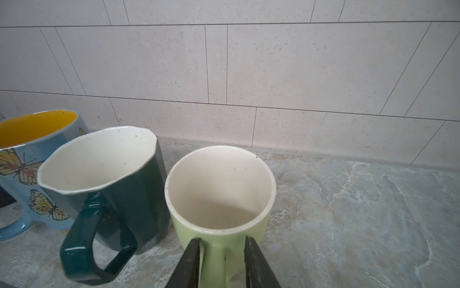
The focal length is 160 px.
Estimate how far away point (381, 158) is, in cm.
32.4
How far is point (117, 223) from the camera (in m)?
0.128
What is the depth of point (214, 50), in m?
0.281
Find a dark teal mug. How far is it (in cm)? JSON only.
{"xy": [115, 161], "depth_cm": 16.7}
